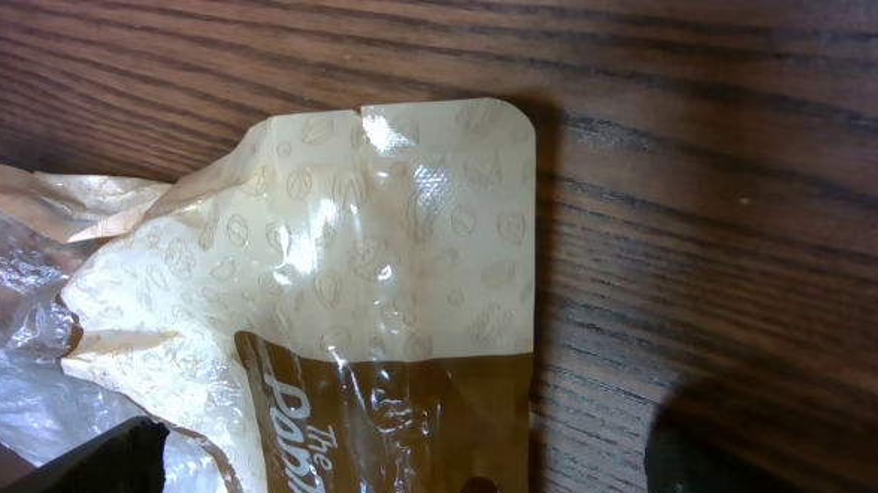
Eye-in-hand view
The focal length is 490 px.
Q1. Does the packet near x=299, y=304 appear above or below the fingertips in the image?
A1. Above.

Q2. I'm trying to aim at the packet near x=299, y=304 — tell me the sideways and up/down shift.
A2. 2.0cm to the left; 3.0cm up.

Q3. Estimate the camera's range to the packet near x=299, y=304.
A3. Approximately 8.5cm.

